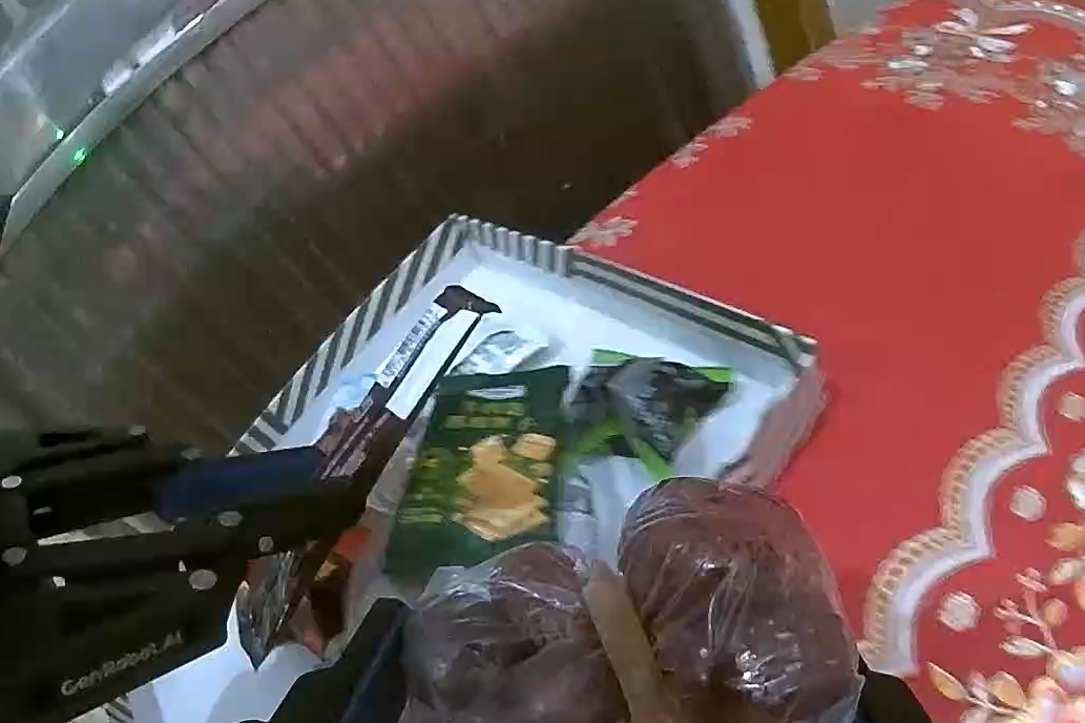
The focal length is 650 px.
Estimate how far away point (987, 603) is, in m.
0.17
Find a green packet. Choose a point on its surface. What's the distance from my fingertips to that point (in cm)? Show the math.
Where the fingertips would meet: at (604, 635), depth ~ 12.9 cm
Green packet: at (481, 482), depth ~ 19.7 cm
Ahead = object depth - fingertip depth = 19.7 - 12.9 = 6.8 cm
Right of the fingertips ~ -3.7 cm
Down from the fingertips ~ -2.9 cm
Straight-line distance = sqrt(ahead**2 + right**2 + down**2) = sqrt(6.8**2 + (-3.7)**2 + (-2.9)**2) = 8.3 cm
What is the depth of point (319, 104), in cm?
38.1
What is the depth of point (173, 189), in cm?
34.5
